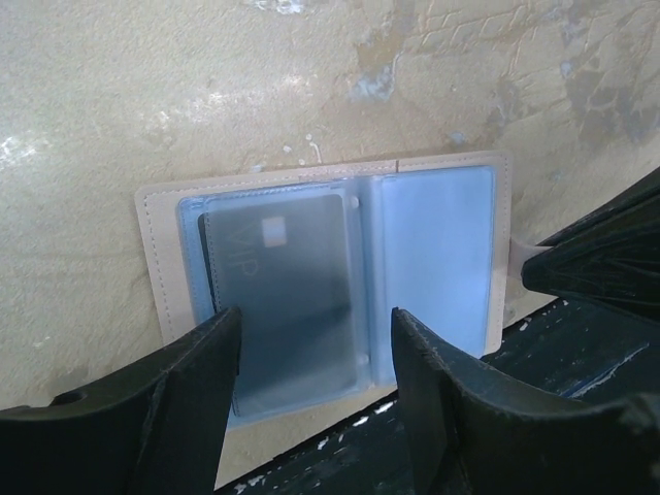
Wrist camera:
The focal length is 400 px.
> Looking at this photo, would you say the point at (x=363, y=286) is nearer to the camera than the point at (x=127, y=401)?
No
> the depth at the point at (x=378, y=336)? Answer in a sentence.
The point at (x=378, y=336) sits 0.180 metres from the camera.
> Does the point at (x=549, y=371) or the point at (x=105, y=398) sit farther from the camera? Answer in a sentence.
Of the two, the point at (x=549, y=371) and the point at (x=105, y=398), the farther is the point at (x=549, y=371).
